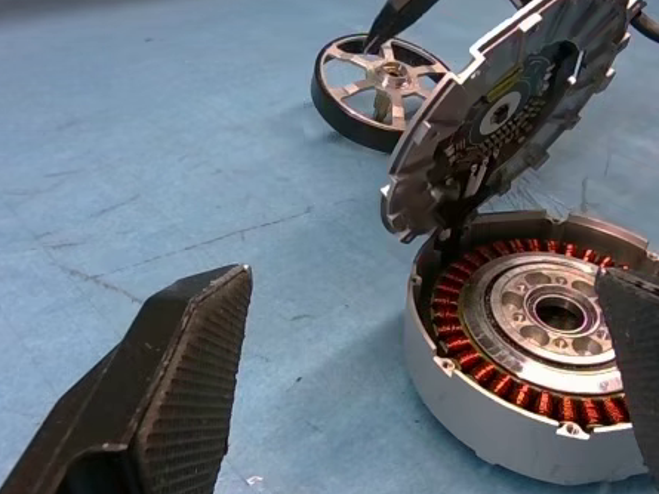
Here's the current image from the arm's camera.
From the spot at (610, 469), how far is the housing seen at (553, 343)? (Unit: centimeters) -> 3.6
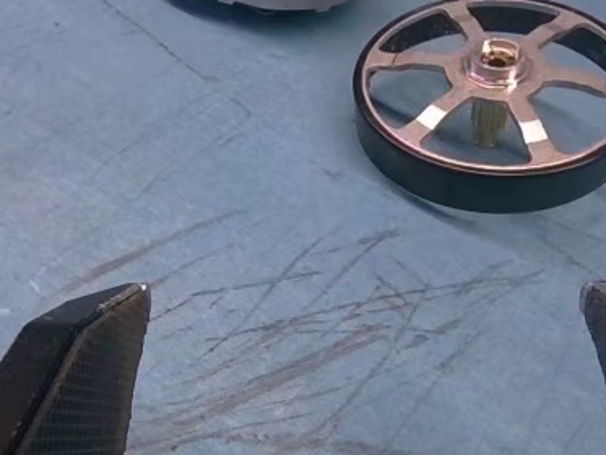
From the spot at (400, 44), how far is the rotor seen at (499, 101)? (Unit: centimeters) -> 4.4
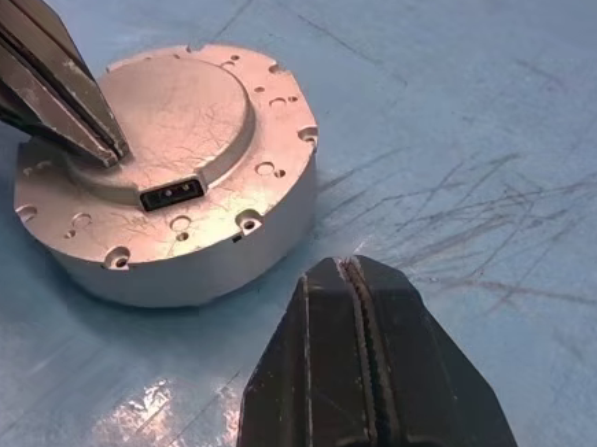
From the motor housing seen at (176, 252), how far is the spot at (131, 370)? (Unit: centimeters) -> 4.9
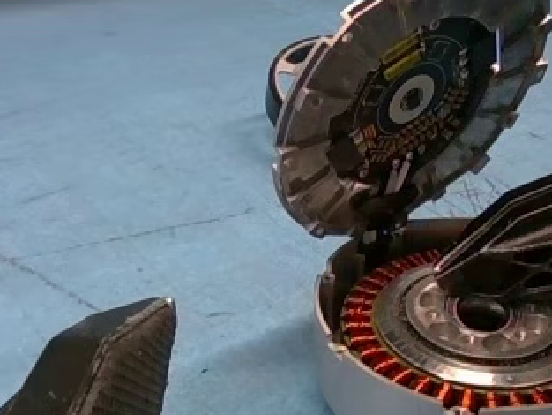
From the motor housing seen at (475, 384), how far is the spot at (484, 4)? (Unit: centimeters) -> 9.2
